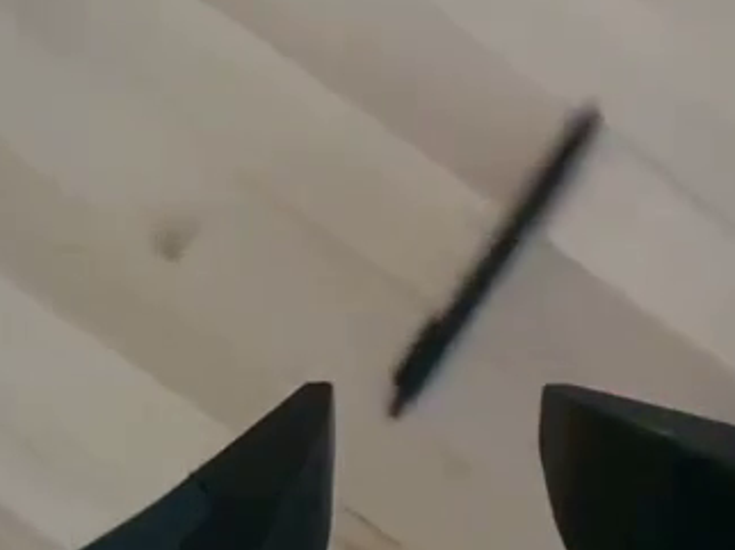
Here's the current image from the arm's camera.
the black pen seen at 496,263 offset from the gripper tips along pointing direction (centimeters):
19
